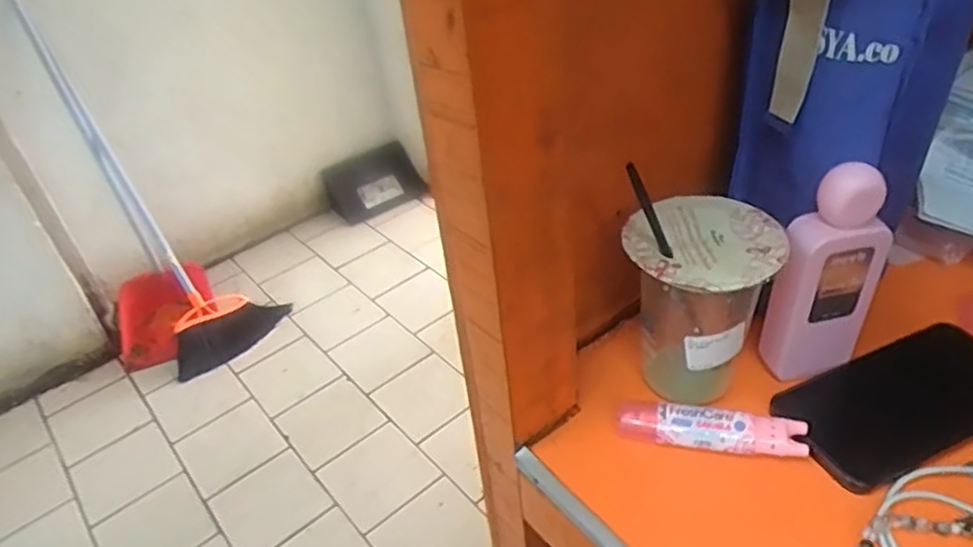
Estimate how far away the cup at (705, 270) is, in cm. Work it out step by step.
Edge pixels: (704, 195), (704, 405)
Actual span ≈ 13.1 cm
Span in the image = 405 - 195 = 210 px
Focal length ≈ 660 px
Distance = focal length · actual span / span in the image = 660 · 13.1 / 210 = 41.2 cm
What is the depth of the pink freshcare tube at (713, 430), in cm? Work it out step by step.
Edge pixels: (617, 420), (806, 444)
Actual span ≈ 11.9 cm
Span in the image = √((806 - 617)² + (444 - 420)²) = 191 px
Distance = focal length · actual span / span in the image = 660 · 11.9 / 191 = 41.1 cm
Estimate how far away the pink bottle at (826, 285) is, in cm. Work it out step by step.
Edge pixels: (864, 162), (790, 380)
Actual span ≈ 14.4 cm
Span in the image = √((864 - 790)² + (380 - 162)²) = 230 px
Distance = focal length · actual span / span in the image = 660 · 14.4 / 230 = 41.3 cm
